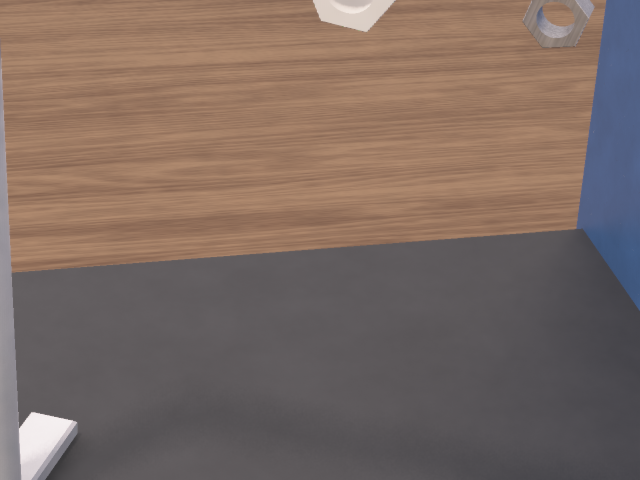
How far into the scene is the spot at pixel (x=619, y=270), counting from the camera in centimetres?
128.7 cm.
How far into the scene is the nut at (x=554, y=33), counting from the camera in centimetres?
79.7 cm.
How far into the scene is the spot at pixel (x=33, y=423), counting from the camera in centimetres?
109.2 cm.
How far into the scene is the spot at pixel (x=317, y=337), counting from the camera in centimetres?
120.9 cm.
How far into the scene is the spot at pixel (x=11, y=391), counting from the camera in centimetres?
99.1 cm.
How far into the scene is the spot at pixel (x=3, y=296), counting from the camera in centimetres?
95.8 cm.
